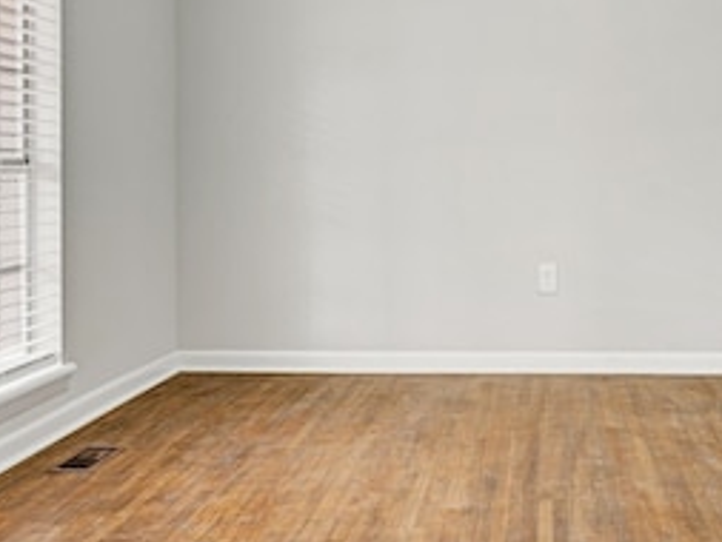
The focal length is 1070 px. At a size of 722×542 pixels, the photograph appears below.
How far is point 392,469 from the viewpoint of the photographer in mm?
3337

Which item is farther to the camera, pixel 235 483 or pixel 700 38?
pixel 700 38

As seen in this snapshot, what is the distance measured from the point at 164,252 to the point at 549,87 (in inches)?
70.1

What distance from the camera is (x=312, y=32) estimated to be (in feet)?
15.4

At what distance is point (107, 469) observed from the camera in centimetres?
347

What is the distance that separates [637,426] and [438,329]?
4.04ft

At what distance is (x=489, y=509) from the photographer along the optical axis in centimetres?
293

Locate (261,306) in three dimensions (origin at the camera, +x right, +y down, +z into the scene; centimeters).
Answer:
(-42, 14, 487)

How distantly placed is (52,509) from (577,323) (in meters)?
2.35

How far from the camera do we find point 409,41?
463 cm

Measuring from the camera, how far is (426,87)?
4.64 metres

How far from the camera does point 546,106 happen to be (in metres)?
4.56

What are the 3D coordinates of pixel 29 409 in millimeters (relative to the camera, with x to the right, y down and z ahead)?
(-1010, 417, 3640)

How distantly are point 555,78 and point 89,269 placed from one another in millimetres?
2015

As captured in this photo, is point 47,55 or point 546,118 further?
point 546,118

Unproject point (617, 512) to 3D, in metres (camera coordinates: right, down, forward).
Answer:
(0.68, 0.63, 2.85)

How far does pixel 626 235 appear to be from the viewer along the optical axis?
4.56 meters

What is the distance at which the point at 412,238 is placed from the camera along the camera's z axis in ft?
15.5

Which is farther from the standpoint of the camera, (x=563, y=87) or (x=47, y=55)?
(x=563, y=87)

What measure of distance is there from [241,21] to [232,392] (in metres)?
1.59

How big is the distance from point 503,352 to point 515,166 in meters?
0.81
